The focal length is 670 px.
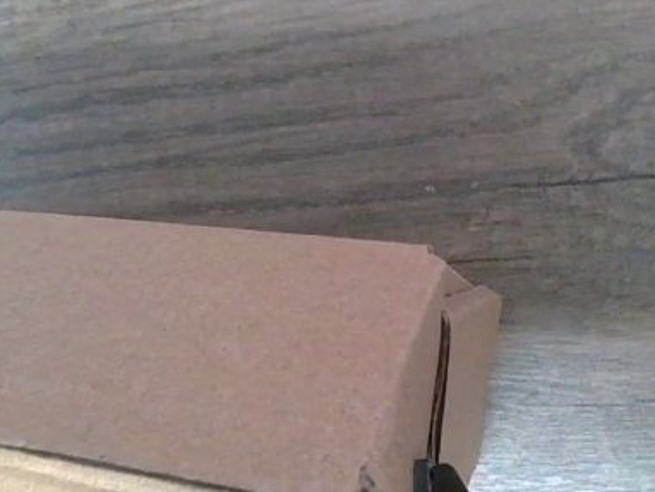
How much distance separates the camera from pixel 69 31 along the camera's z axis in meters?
0.23

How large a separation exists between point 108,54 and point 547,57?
0.14 metres

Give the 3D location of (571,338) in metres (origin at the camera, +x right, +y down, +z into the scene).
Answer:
(0.068, 0.026, 0.179)

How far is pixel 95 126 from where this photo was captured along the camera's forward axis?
227mm

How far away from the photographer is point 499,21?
0.18 metres

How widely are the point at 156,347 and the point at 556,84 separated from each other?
132mm

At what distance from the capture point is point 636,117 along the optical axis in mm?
174

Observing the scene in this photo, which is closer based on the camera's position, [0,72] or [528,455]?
[528,455]

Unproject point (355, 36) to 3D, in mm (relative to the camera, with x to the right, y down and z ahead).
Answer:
(9, -62, 199)

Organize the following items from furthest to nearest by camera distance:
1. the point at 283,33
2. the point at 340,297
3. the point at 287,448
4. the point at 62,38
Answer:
the point at 62,38, the point at 283,33, the point at 340,297, the point at 287,448

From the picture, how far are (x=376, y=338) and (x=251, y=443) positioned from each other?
24mm

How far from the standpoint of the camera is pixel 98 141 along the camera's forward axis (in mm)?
226

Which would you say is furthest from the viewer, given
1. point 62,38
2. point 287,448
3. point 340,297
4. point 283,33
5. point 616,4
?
point 62,38

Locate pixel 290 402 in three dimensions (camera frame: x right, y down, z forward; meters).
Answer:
(-0.005, 0.021, 0.088)

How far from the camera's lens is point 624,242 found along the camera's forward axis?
0.572 feet

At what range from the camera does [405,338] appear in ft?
0.31

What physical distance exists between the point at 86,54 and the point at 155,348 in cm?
15.5

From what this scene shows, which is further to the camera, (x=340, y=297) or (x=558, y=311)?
(x=558, y=311)

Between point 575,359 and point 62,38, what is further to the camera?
point 62,38

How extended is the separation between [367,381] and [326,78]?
0.13 metres

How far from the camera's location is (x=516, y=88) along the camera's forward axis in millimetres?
184

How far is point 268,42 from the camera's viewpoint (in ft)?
0.68
